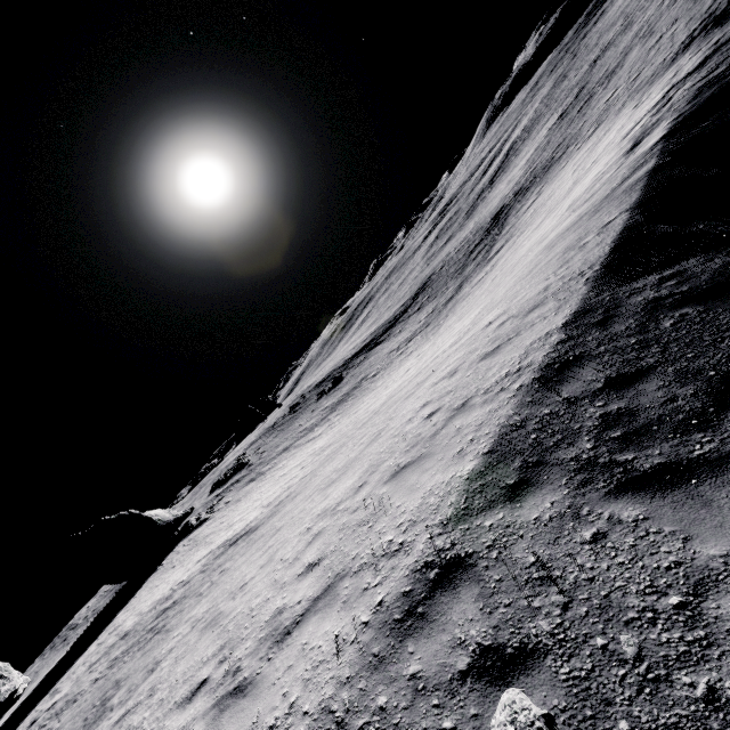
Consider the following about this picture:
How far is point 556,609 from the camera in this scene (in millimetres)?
3244

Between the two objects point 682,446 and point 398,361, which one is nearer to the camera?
point 682,446

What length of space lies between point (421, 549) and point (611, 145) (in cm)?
2802

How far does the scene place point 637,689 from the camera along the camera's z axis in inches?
101

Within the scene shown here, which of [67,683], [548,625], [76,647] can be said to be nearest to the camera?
[548,625]

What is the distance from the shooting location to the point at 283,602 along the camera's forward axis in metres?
6.19

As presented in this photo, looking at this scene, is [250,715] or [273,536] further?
[273,536]

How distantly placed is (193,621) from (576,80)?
241 ft

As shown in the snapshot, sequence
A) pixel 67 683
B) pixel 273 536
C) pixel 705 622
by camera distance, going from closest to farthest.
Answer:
pixel 705 622
pixel 273 536
pixel 67 683

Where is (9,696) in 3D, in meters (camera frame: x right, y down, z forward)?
(-22.02, 20.54, 22.62)

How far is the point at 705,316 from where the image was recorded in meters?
5.66

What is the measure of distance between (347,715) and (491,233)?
144 ft

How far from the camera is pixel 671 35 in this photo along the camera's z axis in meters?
29.0

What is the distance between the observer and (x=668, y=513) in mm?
3469

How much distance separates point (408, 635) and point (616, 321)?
20.6ft

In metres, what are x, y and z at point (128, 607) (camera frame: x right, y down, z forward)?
(-14.23, 14.57, 21.94)

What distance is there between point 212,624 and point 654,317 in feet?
35.5

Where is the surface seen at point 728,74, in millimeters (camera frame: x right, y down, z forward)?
(15536, -12414, 15609)

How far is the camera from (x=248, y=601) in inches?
295

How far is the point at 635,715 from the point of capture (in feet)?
8.05

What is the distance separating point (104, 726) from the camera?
8.31m

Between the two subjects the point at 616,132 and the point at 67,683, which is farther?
the point at 616,132

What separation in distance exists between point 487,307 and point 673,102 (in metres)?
14.4
